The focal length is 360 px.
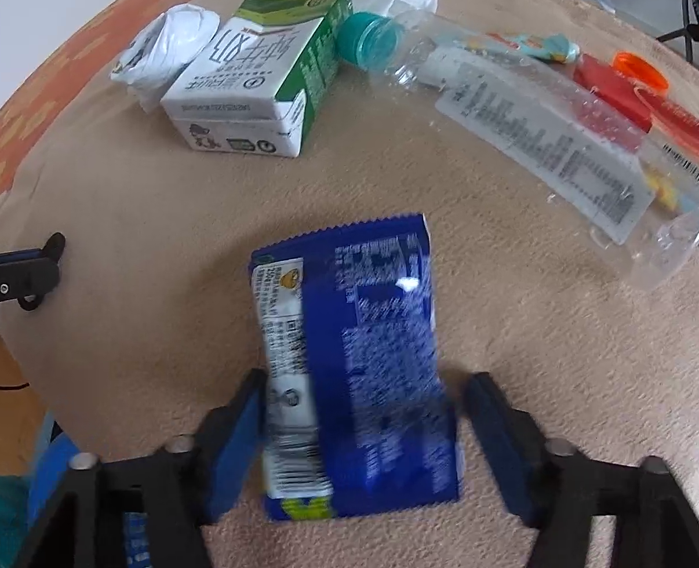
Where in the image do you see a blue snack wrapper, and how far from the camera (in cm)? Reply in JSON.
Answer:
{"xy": [363, 371], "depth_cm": 9.8}

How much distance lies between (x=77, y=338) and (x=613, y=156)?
279 mm

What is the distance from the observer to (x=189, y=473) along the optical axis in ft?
0.22

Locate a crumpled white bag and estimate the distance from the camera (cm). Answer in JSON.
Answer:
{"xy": [166, 46], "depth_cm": 12.4}

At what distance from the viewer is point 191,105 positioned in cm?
13.3

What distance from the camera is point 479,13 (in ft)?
0.70

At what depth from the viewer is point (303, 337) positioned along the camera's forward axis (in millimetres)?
102

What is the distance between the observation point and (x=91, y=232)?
15.8cm

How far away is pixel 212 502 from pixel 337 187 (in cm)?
12.6

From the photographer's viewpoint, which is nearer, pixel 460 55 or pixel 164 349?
pixel 164 349

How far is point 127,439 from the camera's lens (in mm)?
119

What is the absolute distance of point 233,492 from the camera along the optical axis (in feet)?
0.24

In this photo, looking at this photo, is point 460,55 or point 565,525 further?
point 460,55

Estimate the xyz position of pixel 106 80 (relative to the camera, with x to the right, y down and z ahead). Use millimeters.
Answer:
(-226, -184, 230)

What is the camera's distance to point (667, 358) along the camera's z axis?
0.348 ft

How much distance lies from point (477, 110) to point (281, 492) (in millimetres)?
188

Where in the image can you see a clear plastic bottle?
[549, 133]

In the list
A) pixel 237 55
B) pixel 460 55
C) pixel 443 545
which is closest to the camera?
pixel 443 545

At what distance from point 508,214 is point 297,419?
0.11m

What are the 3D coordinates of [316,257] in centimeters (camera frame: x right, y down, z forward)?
(-1.0, -0.8, 11.0)
